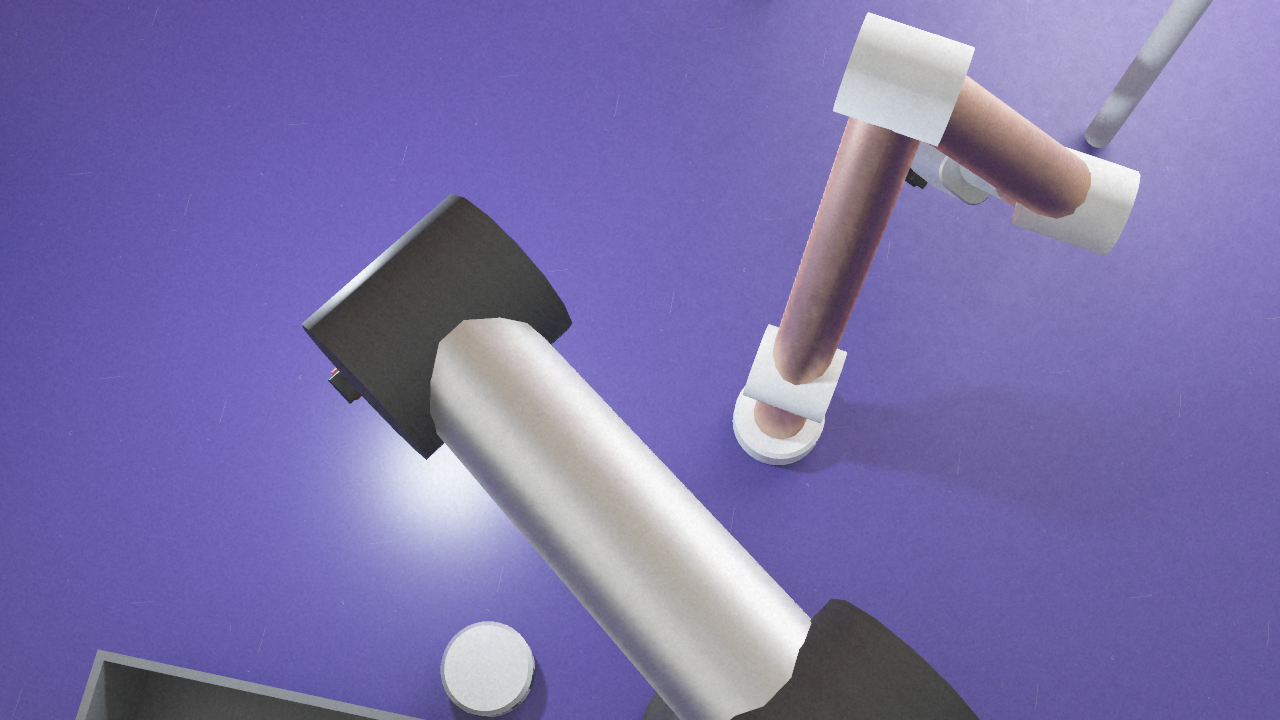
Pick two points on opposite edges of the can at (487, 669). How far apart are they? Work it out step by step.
Actual span ≈ 8.5 cm
Edges: (441, 669), (534, 669)
Span in the image = 534 − 441 = 93 px
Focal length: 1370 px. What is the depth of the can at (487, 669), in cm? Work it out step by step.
Depth = focal length × actual span ÷ span in the image = 1370 × 8.5 ÷ 93 = 125.2 cm
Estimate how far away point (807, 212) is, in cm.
142.3
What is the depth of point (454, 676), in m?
1.249
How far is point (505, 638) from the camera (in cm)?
125.9
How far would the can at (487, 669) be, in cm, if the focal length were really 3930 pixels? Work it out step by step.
Depth = focal length × actual span ÷ span in the image = 3930 × 8.5 ÷ 93 = 359.2 cm
